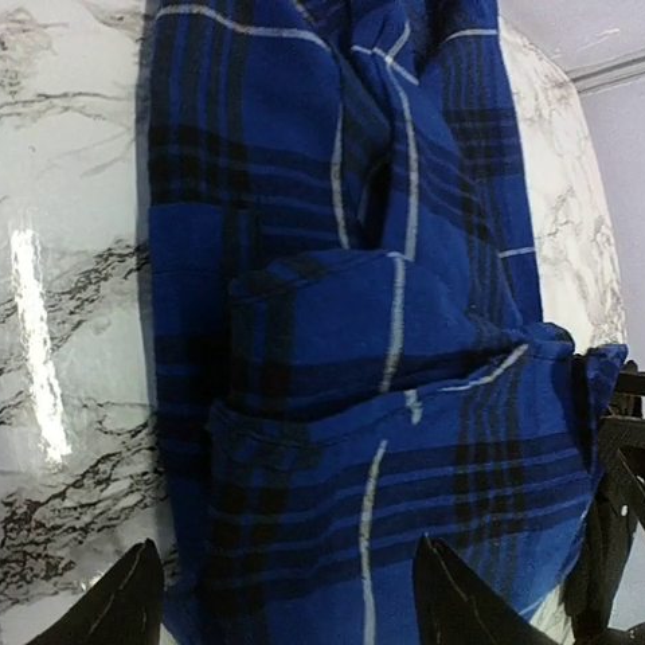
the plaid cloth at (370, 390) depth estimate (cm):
11.5
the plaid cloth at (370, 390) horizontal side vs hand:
right
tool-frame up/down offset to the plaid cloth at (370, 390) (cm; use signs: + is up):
2.5
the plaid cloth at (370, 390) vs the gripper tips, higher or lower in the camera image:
higher
